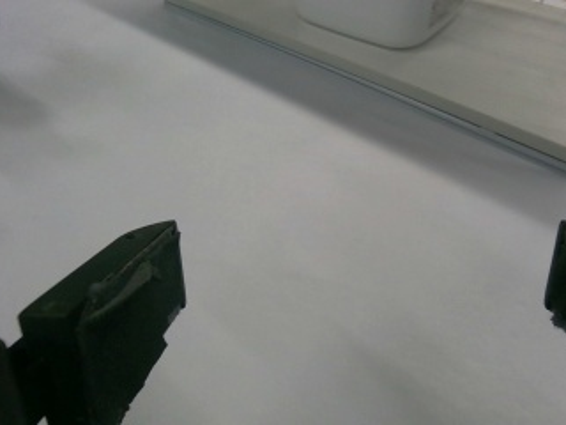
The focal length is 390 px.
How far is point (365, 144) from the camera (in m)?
0.241
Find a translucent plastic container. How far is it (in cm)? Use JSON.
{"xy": [397, 23], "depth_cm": 26.6}
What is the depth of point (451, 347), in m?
0.163
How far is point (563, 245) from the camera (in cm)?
8.5
